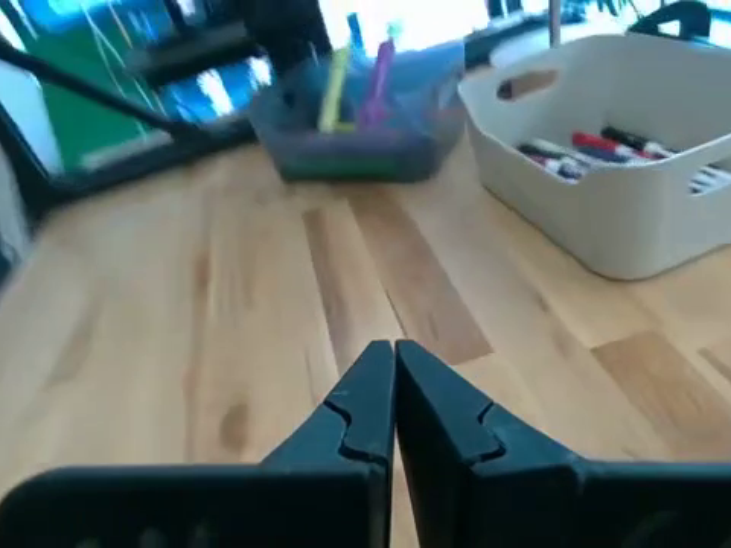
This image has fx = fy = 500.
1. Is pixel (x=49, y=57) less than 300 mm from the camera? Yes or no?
No
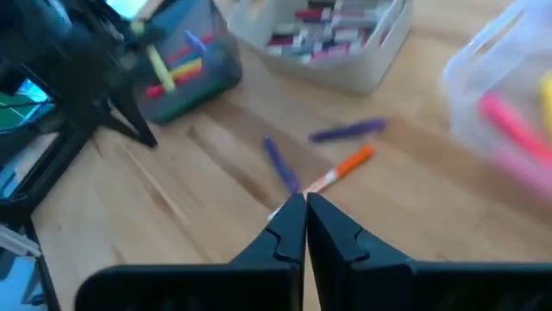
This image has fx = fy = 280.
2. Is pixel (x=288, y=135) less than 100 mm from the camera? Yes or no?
No
